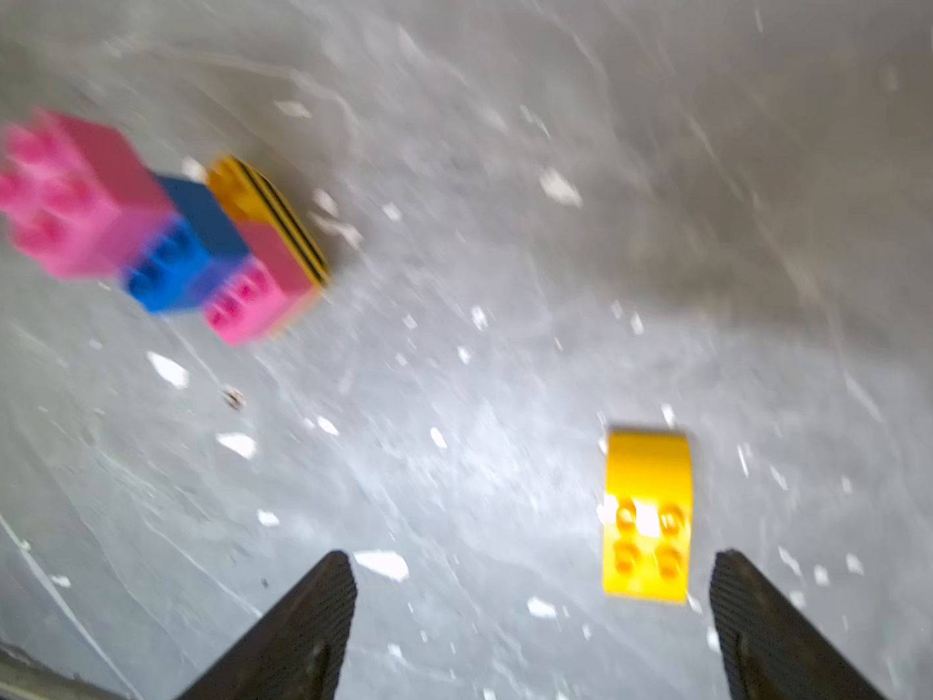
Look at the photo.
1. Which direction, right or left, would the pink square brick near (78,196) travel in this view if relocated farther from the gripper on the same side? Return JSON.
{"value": "left"}
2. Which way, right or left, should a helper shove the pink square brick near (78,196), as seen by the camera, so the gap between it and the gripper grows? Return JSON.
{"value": "left"}
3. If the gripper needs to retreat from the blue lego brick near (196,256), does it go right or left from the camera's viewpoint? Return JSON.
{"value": "right"}
